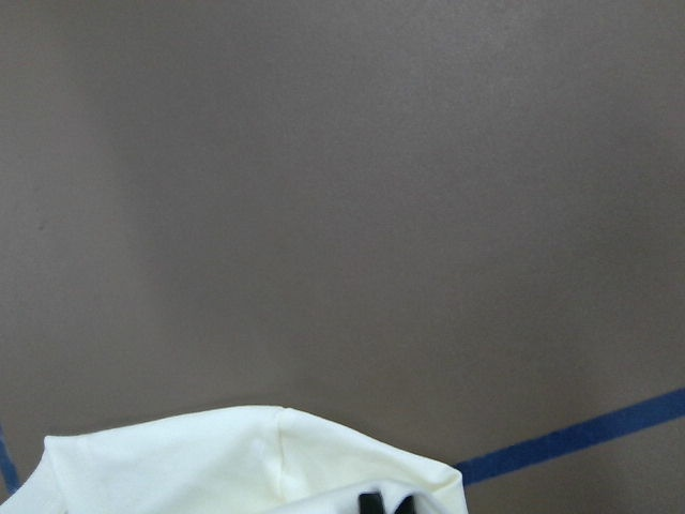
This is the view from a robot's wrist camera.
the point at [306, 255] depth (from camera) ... 23 centimeters
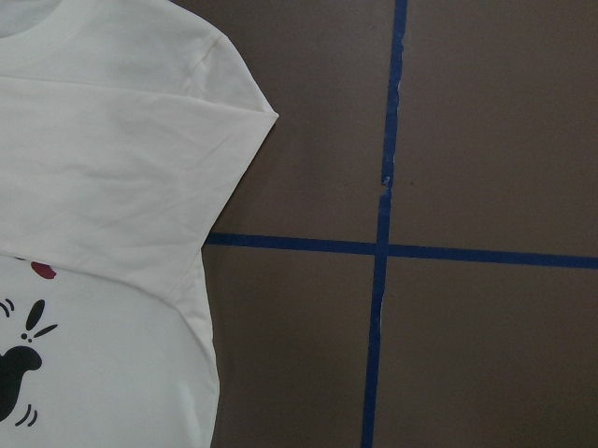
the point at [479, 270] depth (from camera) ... 37 centimeters
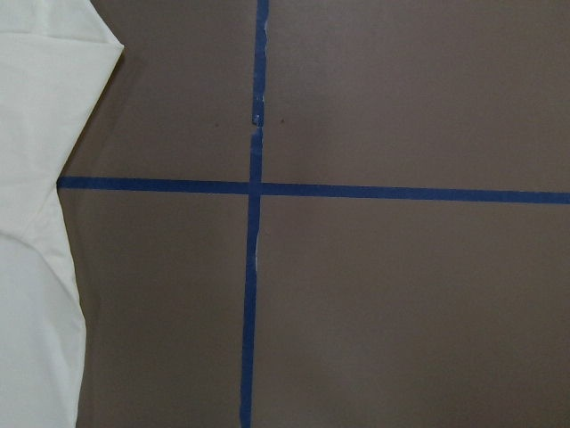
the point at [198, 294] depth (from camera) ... 35 centimeters
